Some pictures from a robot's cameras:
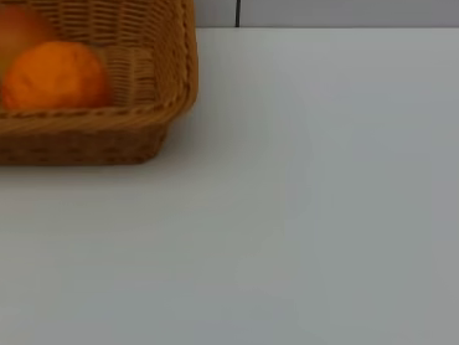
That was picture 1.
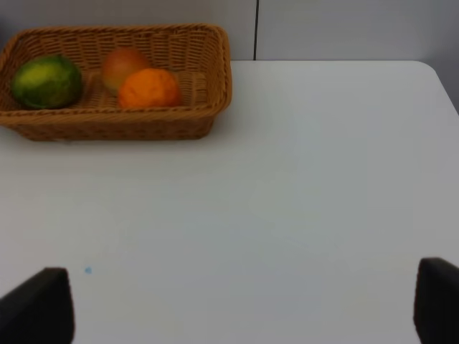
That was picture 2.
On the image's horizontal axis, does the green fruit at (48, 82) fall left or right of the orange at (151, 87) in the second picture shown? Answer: left
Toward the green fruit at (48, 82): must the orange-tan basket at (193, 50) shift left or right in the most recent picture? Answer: left
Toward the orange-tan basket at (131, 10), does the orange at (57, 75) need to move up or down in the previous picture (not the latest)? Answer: up
